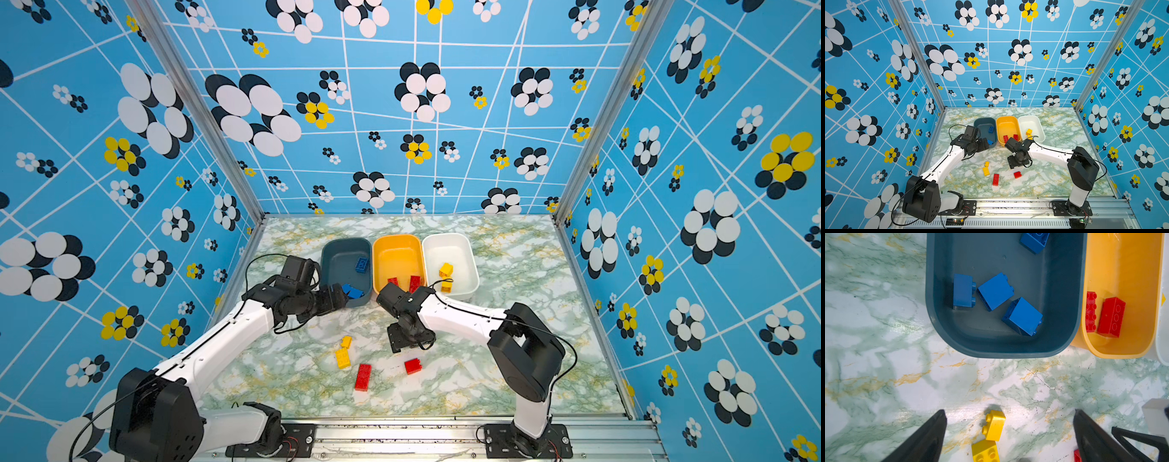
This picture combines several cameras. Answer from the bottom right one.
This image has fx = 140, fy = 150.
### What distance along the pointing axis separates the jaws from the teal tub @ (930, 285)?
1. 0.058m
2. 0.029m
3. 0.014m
1

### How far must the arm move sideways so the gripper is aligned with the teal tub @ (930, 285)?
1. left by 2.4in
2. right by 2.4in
1

